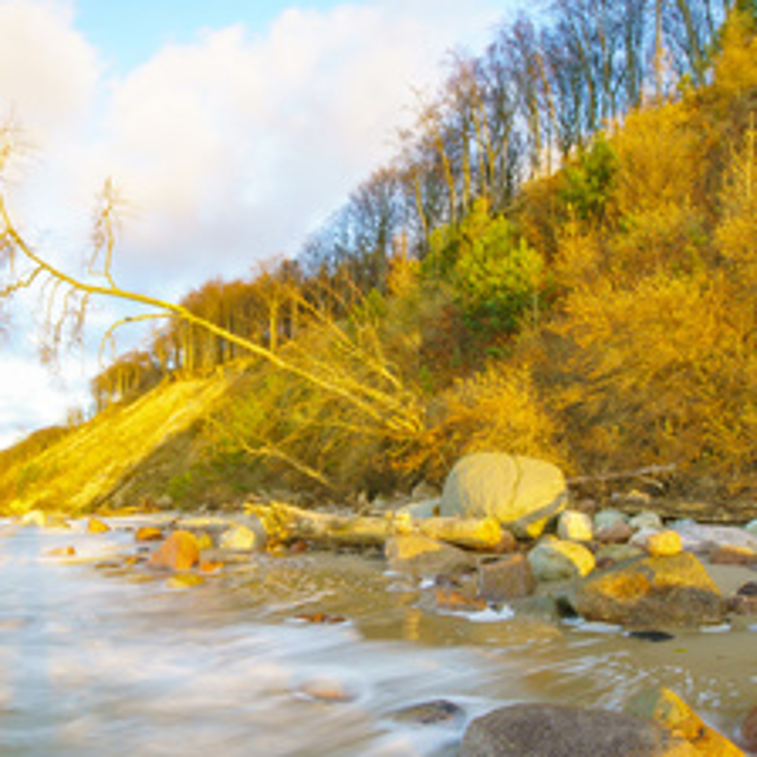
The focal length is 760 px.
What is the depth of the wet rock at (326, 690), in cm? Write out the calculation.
Endpoints: (298, 685), (357, 694)
Actual size ≈ 32.2 cm
Apparent size = sqrt((357 - 298)^2 + (694 - 685)^2) = 60 px
Distance from the camera = focal length * actual size / apparent size = 760 * 32.2 / 60 = 407.9 cm
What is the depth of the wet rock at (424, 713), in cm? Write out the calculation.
Endpoints: (396, 719), (460, 706)
Actual size ≈ 30.3 cm
Apparent size = sqrt((460 - 396)^2 + (719 - 706)^2) = 65 px
Distance from the camera = focal length * actual size / apparent size = 760 * 30.3 / 65 = 354.3 cm
